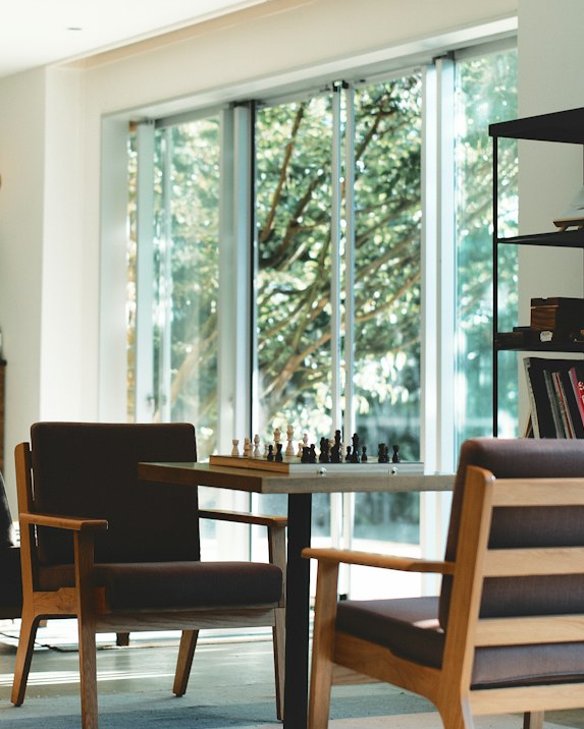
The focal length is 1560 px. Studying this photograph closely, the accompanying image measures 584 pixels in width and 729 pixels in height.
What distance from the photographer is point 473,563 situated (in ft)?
10.6

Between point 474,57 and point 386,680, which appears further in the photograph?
point 474,57

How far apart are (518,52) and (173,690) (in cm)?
292

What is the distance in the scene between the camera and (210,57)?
8683 millimetres

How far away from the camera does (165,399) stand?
9391 mm

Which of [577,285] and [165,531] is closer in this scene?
[165,531]

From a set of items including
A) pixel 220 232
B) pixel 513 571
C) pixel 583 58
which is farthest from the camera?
pixel 220 232

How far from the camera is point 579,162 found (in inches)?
239

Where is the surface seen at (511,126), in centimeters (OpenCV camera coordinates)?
(81, -88, 580)

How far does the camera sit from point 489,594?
130 inches

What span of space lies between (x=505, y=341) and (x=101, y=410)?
4.34 meters

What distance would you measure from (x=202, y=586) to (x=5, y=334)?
5767mm

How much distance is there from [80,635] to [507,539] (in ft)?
5.12

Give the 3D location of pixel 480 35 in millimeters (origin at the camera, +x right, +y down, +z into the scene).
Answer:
(861, -1508, 7177)

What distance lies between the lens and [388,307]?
7788mm

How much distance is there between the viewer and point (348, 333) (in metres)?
8.01

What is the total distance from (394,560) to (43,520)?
5.37 feet

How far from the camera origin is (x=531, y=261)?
20.6ft

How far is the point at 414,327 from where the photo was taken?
7.64m

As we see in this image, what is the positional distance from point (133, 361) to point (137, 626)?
17.0 feet

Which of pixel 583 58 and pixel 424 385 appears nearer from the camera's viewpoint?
pixel 583 58

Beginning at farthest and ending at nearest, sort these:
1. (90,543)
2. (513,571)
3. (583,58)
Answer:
(583,58)
(90,543)
(513,571)

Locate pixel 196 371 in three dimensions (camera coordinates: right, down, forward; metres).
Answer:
(-0.56, 0.04, 9.17)
